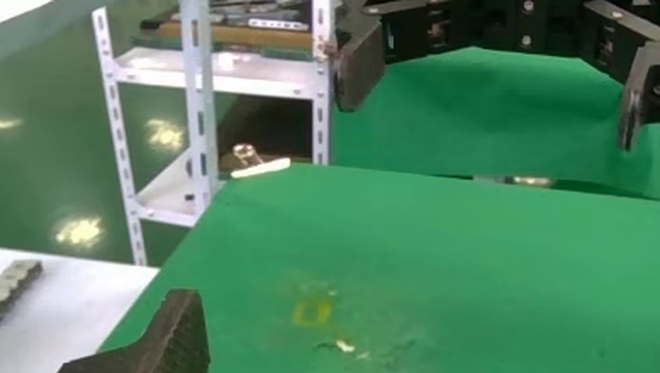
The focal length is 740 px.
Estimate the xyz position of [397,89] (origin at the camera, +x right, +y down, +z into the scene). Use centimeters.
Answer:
(14.0, -19.4, 151.1)

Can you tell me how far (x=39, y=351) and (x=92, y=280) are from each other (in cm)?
13.8

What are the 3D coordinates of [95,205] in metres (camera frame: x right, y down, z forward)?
(-0.777, 0.071, 2.539)

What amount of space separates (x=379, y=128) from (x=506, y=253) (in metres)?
0.800

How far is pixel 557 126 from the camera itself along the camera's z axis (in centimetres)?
148.5

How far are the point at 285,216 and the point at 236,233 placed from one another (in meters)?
0.063

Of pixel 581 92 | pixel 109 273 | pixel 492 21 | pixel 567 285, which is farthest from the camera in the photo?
pixel 581 92

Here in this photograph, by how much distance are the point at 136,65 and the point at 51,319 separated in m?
0.960

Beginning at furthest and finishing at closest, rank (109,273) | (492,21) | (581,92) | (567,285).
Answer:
(581,92), (109,273), (567,285), (492,21)

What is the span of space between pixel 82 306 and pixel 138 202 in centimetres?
103.0

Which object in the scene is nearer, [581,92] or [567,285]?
[567,285]

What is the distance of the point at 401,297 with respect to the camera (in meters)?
0.697

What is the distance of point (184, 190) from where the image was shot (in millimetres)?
1980

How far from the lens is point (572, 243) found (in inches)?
30.91

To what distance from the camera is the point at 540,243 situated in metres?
0.785

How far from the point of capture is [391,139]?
1545 millimetres

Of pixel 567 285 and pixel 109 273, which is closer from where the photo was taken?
pixel 567 285

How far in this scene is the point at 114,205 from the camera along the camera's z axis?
2.538 meters

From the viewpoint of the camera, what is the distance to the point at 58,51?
383.6cm

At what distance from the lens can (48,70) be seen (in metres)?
3.620

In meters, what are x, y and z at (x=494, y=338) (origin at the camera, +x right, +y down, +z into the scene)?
(0.147, 0.136, 0.642)

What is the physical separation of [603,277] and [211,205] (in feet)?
1.428
